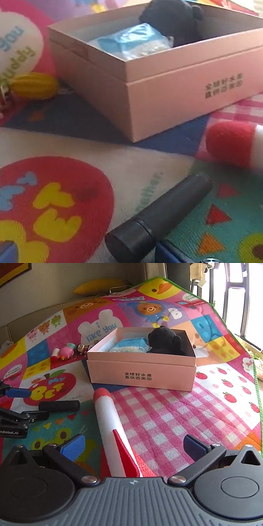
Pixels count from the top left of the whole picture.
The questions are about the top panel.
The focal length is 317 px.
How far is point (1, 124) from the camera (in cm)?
32.7
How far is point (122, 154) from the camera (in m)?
0.245
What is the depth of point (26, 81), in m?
0.339
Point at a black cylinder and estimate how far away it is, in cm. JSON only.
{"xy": [157, 220], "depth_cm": 16.0}
